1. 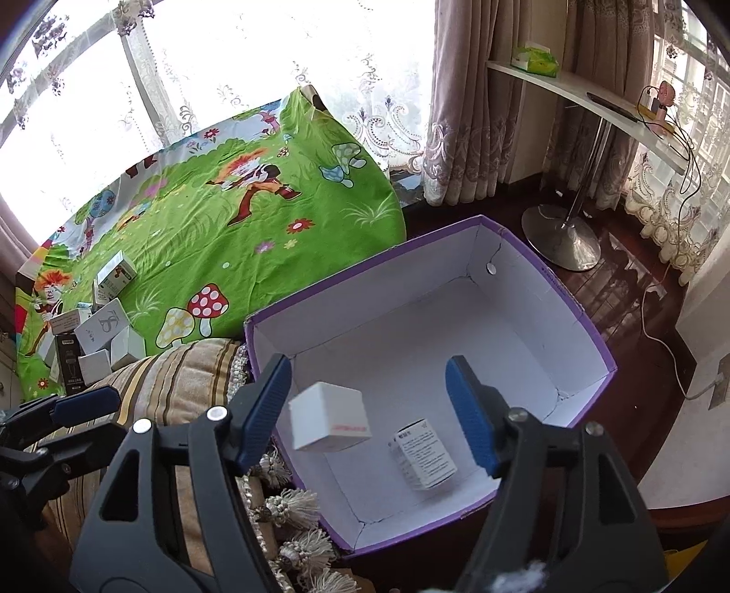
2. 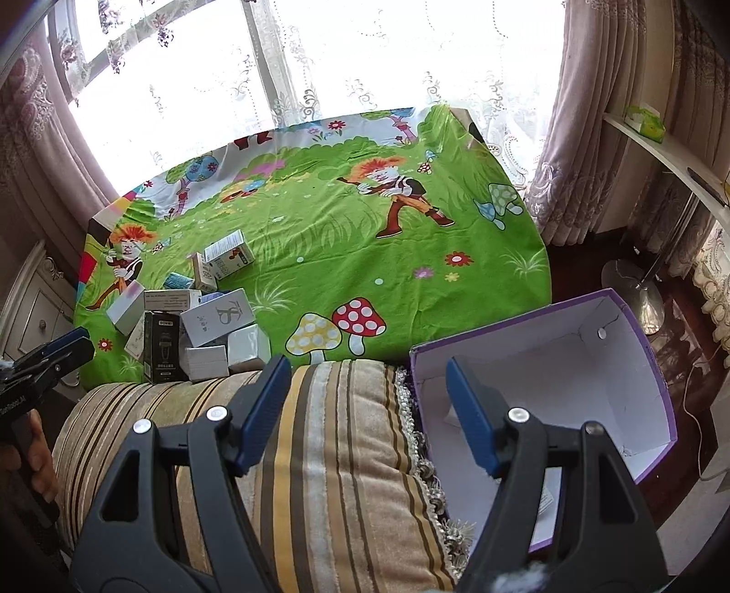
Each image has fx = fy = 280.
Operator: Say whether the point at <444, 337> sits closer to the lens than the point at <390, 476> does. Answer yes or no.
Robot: No.
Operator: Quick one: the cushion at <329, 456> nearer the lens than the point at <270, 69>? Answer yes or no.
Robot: Yes.
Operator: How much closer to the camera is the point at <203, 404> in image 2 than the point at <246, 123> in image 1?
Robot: 39.0 cm.
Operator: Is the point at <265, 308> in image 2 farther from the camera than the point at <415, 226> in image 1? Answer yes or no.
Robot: No.
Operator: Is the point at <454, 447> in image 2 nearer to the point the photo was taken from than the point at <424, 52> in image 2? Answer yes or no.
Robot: Yes.
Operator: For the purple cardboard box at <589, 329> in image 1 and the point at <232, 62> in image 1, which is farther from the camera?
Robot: The point at <232, 62> in image 1.
